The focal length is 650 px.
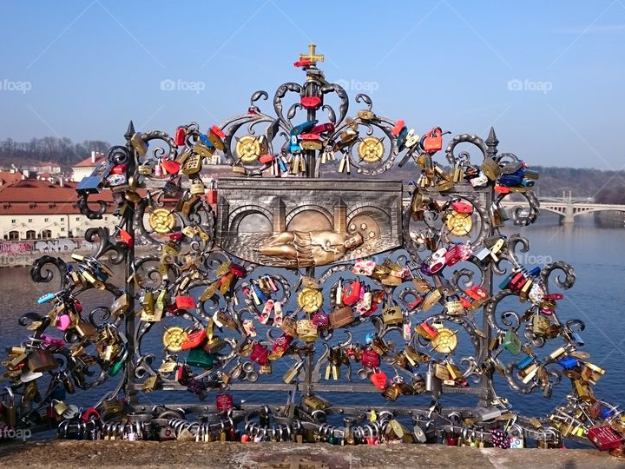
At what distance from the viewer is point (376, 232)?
1332cm

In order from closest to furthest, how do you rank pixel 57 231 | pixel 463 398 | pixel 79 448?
1. pixel 79 448
2. pixel 463 398
3. pixel 57 231

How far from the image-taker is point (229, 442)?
12380 millimetres

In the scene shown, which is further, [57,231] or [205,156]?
[57,231]

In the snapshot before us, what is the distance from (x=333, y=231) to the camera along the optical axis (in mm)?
13212

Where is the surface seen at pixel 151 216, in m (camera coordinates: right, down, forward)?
(-3.28, -0.36, 13.47)

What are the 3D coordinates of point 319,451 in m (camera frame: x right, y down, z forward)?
(0.14, 3.95, 11.89)

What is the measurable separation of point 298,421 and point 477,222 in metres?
6.61

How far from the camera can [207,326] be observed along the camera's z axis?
44.3 feet

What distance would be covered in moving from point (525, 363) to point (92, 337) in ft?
28.7

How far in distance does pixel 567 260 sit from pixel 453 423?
47873 millimetres

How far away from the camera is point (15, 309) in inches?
1472

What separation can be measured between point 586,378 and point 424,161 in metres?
5.35

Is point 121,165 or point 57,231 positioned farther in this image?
point 57,231

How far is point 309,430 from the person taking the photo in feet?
42.0

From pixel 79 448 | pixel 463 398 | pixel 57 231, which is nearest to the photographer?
pixel 79 448

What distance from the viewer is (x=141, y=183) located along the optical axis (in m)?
13.5

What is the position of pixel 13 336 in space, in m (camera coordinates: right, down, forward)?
(-14.03, 4.79, 31.23)

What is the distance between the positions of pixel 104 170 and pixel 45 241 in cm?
4949

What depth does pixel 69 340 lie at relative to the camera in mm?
13156

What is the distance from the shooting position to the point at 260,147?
13509mm

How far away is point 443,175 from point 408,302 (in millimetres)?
2807

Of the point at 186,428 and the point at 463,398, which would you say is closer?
the point at 186,428
